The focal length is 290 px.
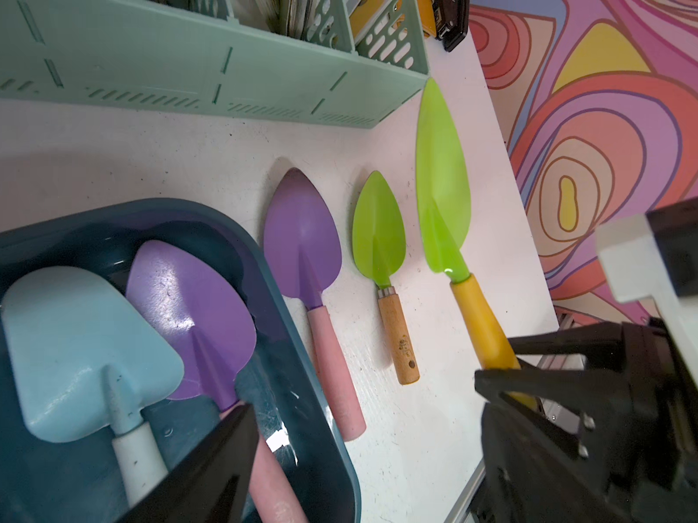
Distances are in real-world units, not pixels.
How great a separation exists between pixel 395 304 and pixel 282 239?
0.406 ft

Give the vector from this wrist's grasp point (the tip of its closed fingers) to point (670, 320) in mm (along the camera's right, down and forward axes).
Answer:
(136, -25, 25)

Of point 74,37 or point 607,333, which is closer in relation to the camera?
point 74,37

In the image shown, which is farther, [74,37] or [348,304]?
[348,304]

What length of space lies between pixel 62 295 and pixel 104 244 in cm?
3.1

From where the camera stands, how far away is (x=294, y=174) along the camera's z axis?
0.811 feet

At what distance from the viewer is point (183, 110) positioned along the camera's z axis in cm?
22.0

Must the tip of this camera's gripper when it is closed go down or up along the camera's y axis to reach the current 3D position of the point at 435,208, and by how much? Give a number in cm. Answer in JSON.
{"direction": "up", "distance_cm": 8.0}

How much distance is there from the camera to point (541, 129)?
482 millimetres

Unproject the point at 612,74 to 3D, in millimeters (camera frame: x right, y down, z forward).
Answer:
(375, -248, 388)

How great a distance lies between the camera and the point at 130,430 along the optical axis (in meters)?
0.183

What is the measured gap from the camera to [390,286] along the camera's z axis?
0.981 feet

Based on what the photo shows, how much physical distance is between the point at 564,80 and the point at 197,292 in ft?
1.870

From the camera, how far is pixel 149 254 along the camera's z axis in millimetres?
192

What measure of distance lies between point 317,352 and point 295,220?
0.108 meters

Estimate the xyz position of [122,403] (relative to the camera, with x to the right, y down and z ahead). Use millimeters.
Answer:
(-135, 80, 185)

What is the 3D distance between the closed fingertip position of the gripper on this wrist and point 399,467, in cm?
25.9

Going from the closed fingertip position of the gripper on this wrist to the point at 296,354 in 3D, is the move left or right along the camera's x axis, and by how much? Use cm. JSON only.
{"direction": "left", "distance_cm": 3.9}

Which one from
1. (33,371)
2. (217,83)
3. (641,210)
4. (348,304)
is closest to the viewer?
(33,371)

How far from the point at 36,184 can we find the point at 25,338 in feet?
0.271

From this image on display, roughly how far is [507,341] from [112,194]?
0.279 m

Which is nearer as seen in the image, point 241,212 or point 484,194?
point 241,212

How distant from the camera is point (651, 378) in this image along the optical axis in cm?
14.3

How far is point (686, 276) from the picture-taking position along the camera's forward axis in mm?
114

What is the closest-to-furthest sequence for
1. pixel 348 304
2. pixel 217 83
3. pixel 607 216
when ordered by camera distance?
pixel 217 83
pixel 348 304
pixel 607 216

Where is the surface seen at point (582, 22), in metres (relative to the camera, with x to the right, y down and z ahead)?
(0.334, -0.321, 0.393)

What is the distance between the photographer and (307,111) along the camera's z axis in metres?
0.255
